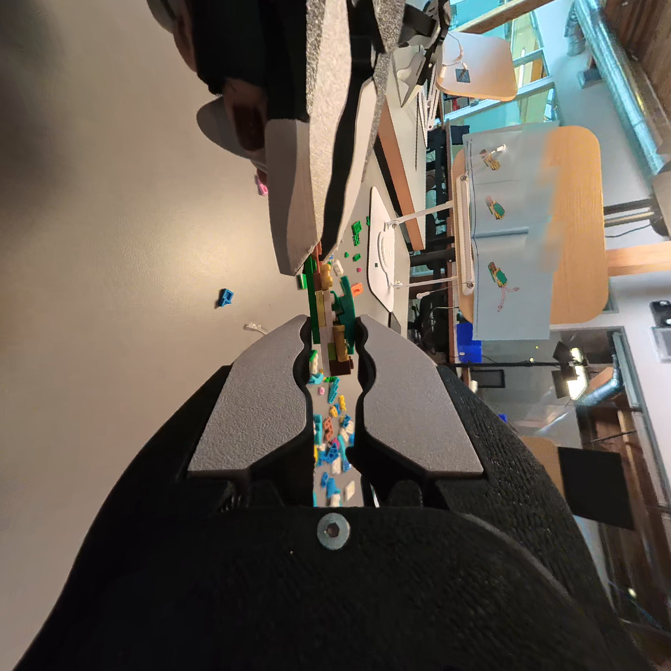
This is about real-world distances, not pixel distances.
Pixel 238,31 is how far from pixel 258,476? 127 millimeters
Which object has the greater depth, pixel 350,130 or pixel 334,23? pixel 350,130
I'd like the distance from the camera to pixel 616,128. 3922 millimeters
What is the depth value of pixel 639,391? 3006 millimeters
camera to pixel 238,31 distance pls 86 millimeters
How much distance separates the camera from pixel 258,476? 64 millimeters
Quick check: how far is pixel 350,130 from pixel 334,23? 38 millimeters
